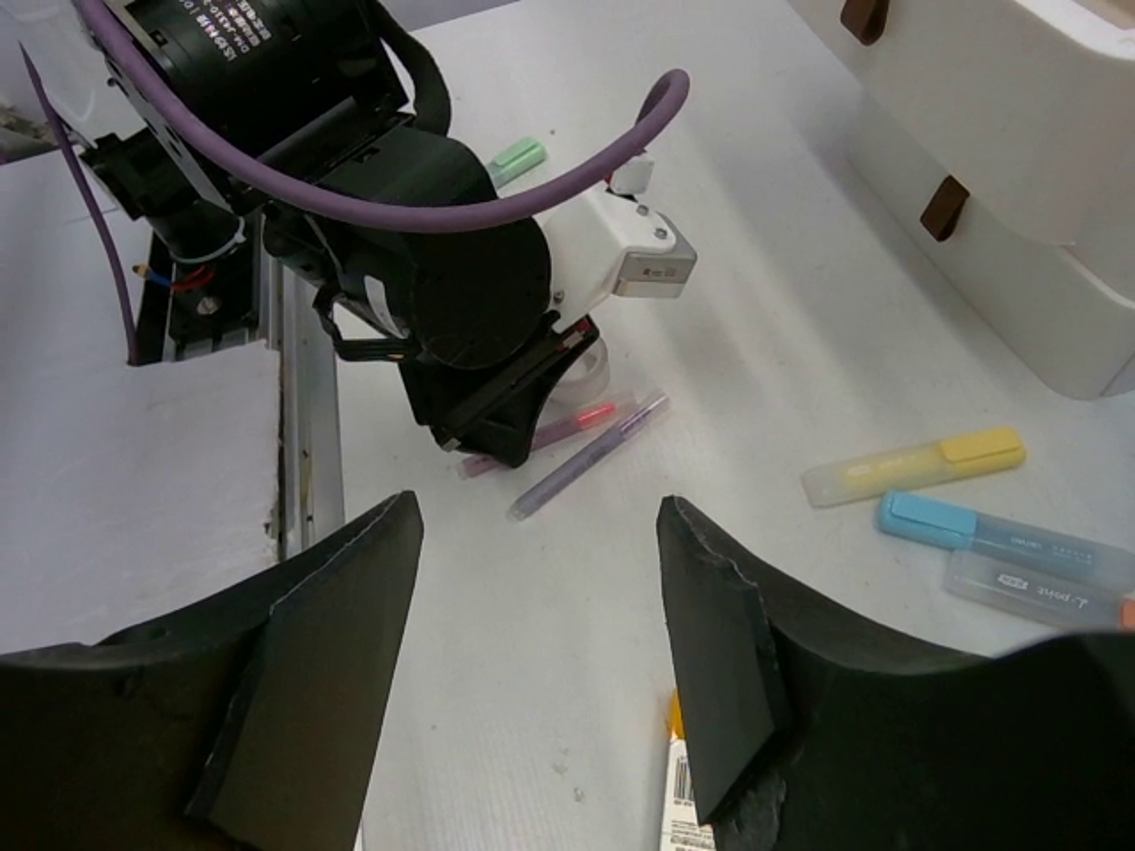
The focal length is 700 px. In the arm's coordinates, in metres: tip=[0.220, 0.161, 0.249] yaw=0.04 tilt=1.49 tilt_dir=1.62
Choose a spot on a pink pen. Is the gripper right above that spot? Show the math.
Pink pen: pixel (596, 415)
Where the gripper would land: (612, 738)
Error right in the image ~ -0.003 m
Error up in the image ~ 0.190 m
Image right, in the arm's axes = (cos(yaw), sin(yaw)) = (cos(0.04), sin(0.04)) = (0.999, 0.040)
Image up, in the arm's axes = (-sin(yaw), cos(yaw)) = (-0.040, 0.999)
Move = error right * image right + error up * image up = -0.003 * (0.999, 0.040) + 0.190 * (-0.040, 0.999) = (-0.011, 0.190) m
New position = tip + move = (0.220, 0.161) + (-0.011, 0.190) = (0.209, 0.351) m
Length of the move = sqrt((-0.011)**2 + 0.190**2) = 0.190 m
Lined up (within 0.02 m)? 0.190 >= 0.02, so no
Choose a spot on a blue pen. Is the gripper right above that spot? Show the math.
Blue pen: pixel (915, 518)
Where the gripper would land: (612, 738)
Error right in the image ~ 0.163 m
Error up in the image ~ 0.099 m
Image right, in the arm's axes = (cos(yaw), sin(yaw)) = (cos(0.04), sin(0.04)) = (0.999, 0.040)
Image up, in the arm's axes = (-sin(yaw), cos(yaw)) = (-0.040, 0.999)
Move = error right * image right + error up * image up = 0.163 * (0.999, 0.040) + 0.099 * (-0.040, 0.999) = (0.159, 0.105) m
New position = tip + move = (0.220, 0.161) + (0.159, 0.105) = (0.379, 0.266) m
Length of the move = sqrt(0.159**2 + 0.105**2) = 0.191 m
Lined up (within 0.02 m)? 0.191 >= 0.02, so no
